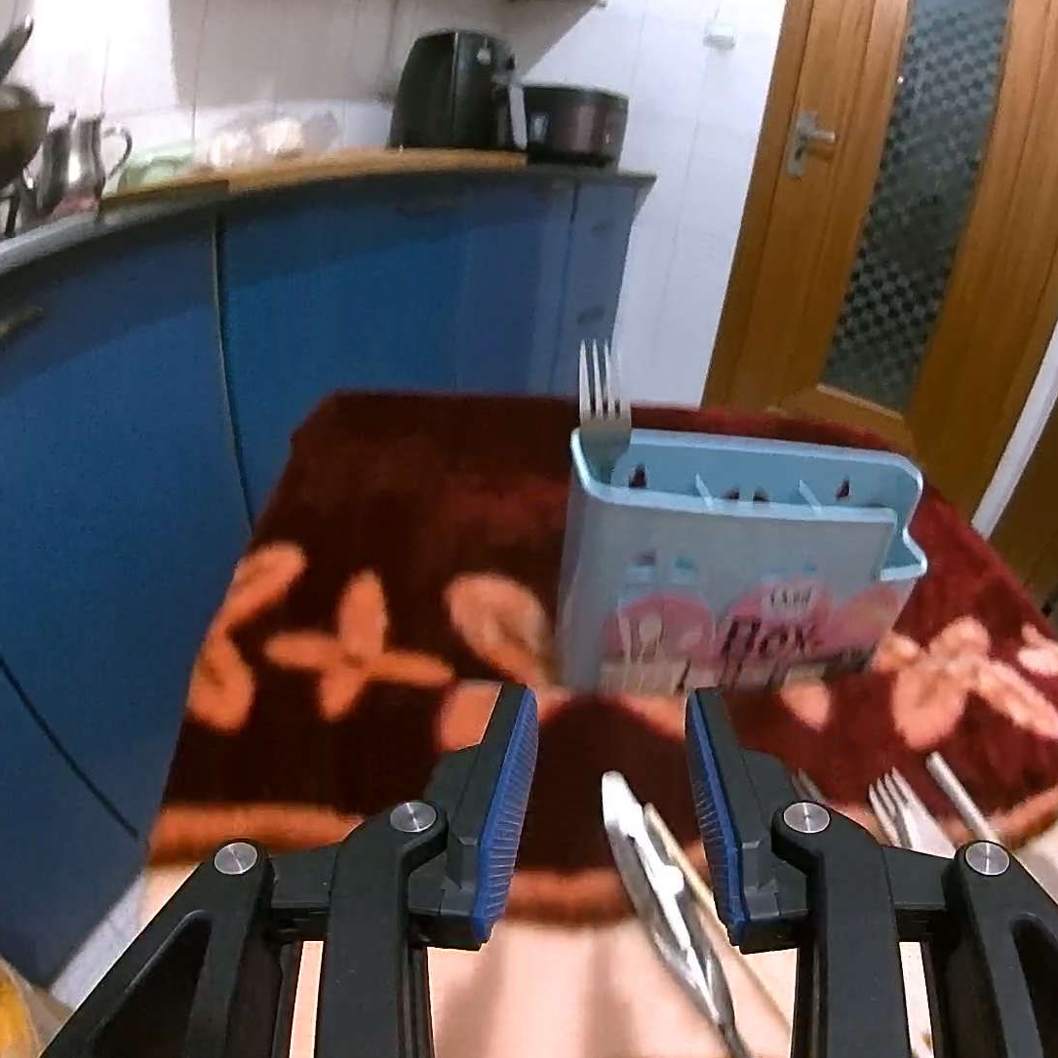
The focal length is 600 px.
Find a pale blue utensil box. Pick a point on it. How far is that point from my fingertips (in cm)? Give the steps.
Where the fingertips would meet: pixel (615, 703), depth ≈ 13.1 cm
Pale blue utensil box: pixel (719, 559), depth ≈ 25.2 cm
Ahead = object depth - fingertip depth = 25.2 - 13.1 = 12.1 cm
Right of the fingertips ≈ 4.3 cm
Down from the fingertips ≈ -2.9 cm
Distance = √(ahead² + right² + down²) = √(12.1² + 4.3² + (-2.9)²) = 13.2 cm
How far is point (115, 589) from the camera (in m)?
0.481
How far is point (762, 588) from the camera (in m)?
0.265
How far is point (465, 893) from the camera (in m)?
0.067
